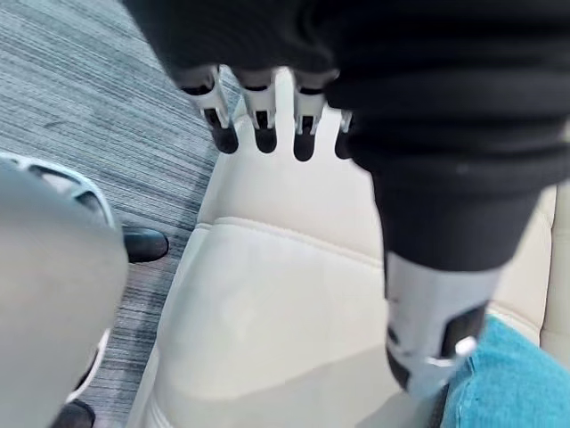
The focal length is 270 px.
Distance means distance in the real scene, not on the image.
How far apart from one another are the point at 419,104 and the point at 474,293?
0.036m

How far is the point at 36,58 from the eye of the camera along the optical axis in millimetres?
486

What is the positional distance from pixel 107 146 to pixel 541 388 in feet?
2.274

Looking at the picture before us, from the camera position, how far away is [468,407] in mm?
233

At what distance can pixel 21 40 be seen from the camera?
1.574 ft

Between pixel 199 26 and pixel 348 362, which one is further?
pixel 348 362

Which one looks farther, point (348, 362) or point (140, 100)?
point (140, 100)

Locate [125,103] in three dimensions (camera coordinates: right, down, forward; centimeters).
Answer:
(-32.8, -23.2, 53.0)

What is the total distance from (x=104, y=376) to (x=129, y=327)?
3.53 inches

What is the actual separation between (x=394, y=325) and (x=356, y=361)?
0.171 metres

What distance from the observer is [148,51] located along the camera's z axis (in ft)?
1.825

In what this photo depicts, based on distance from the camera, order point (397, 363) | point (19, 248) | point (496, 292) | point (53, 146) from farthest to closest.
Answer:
point (53, 146)
point (496, 292)
point (19, 248)
point (397, 363)

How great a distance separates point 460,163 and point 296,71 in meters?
0.044

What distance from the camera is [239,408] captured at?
0.591ft

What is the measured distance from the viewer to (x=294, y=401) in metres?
0.187

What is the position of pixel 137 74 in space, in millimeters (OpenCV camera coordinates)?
(-311, -297, 543)

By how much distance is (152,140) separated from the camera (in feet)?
1.775

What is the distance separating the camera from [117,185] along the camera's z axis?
0.510 metres

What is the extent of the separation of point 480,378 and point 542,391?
0.046 m

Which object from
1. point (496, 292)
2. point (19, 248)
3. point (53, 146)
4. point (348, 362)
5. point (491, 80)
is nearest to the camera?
point (491, 80)

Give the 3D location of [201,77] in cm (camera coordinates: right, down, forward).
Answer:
(-2.6, -4.1, 7.7)

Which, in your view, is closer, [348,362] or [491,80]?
[491,80]

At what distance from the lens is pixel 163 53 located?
63 mm
